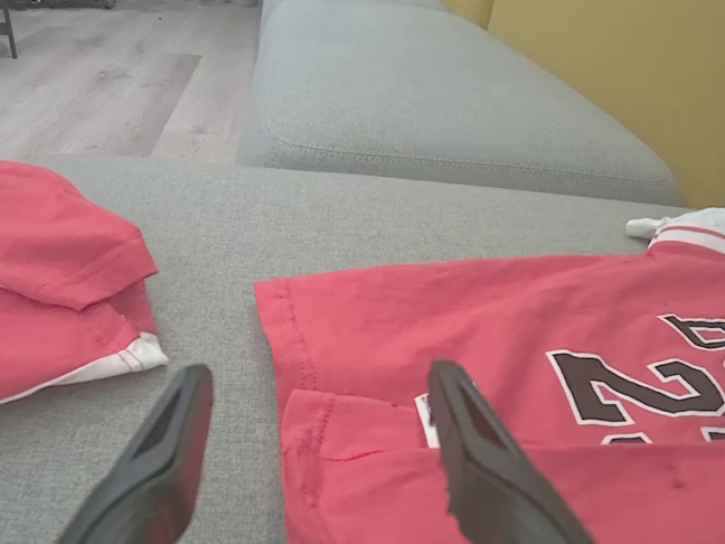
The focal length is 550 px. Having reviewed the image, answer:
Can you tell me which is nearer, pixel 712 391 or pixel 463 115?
pixel 712 391

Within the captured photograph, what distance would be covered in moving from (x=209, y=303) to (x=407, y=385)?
4.59 inches

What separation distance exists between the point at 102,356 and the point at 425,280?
0.551ft

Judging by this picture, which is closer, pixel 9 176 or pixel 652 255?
pixel 9 176

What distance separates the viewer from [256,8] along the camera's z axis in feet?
11.22

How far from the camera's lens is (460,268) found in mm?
315

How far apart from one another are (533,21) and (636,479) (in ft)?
4.30

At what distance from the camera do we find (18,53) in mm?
1998

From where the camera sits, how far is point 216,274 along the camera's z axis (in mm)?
309

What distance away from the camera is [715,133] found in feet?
2.46

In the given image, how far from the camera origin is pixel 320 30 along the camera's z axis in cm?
105.8

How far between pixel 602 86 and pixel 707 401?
0.87m

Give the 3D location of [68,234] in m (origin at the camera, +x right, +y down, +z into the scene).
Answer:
(-0.133, -0.017, 0.240)

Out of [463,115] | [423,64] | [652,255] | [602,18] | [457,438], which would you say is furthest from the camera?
[602,18]

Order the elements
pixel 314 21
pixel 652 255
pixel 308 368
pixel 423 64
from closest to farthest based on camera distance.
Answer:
pixel 308 368 < pixel 652 255 < pixel 423 64 < pixel 314 21

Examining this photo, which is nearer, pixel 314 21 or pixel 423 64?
pixel 423 64

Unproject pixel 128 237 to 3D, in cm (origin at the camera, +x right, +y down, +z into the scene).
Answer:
(-11.0, -1.6, 25.0)

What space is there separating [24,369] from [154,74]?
6.635 feet

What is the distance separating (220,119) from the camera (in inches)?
65.79

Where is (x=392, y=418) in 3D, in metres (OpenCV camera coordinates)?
(0.012, 0.058, 0.214)

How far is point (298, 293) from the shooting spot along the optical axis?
28.0 cm

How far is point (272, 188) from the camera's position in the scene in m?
0.43

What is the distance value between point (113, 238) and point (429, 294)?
0.528 ft
